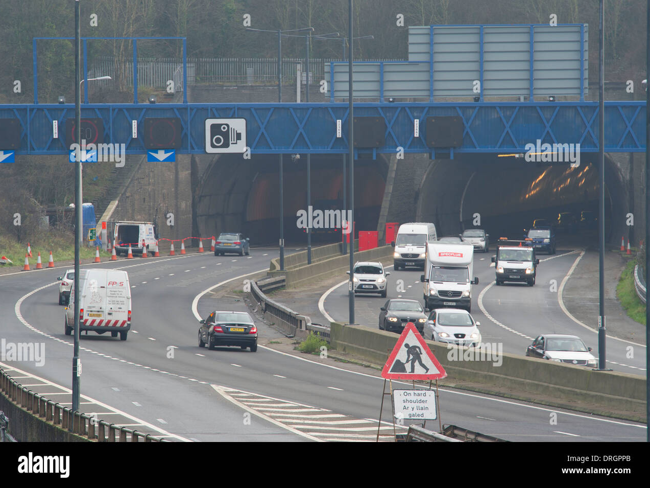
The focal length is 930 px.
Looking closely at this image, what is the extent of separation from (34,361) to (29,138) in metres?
15.0

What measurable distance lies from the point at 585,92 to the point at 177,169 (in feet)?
117

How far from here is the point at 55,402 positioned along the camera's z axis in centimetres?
2031

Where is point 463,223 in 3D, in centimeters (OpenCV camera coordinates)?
(1159, -175, 7745)

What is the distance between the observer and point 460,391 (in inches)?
1007

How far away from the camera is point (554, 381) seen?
2399cm

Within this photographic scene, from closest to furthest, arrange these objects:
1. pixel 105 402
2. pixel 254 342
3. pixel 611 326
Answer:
pixel 105 402 → pixel 254 342 → pixel 611 326

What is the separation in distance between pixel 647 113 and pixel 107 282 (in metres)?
19.9

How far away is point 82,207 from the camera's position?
5914 centimetres

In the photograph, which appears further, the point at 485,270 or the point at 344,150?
the point at 485,270

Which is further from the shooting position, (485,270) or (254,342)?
(485,270)

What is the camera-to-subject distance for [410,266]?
54.9 m

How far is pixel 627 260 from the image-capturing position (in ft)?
191

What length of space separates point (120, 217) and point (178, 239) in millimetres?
5781

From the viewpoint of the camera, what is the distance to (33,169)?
6655cm

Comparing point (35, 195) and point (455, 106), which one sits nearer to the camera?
point (455, 106)

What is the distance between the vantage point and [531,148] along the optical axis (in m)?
38.9

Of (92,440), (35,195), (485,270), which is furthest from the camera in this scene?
(35,195)

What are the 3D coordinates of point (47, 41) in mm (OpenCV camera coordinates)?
(-21728, -15886, 72732)

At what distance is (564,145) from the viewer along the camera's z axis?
128ft

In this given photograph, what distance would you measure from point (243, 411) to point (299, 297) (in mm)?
24101

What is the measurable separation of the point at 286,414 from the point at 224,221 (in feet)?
175

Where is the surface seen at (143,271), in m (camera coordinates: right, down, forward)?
(-10.32, 1.57, 52.68)
